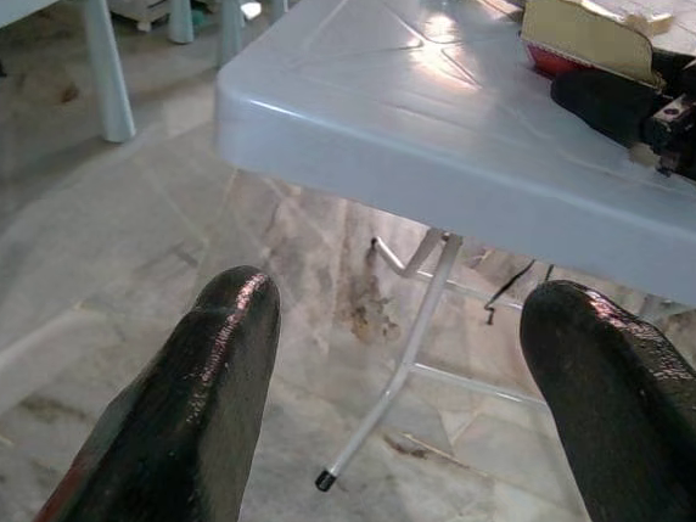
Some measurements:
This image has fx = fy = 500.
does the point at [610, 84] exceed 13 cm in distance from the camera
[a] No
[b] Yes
b
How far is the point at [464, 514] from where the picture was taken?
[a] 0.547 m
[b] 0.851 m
b
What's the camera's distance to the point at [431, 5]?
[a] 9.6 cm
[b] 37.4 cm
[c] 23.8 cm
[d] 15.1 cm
b
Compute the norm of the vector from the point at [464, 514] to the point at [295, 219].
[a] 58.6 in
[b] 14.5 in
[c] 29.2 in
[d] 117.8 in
c
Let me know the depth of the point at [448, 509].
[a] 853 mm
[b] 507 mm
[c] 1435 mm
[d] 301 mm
a
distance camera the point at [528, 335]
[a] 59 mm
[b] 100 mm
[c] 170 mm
b
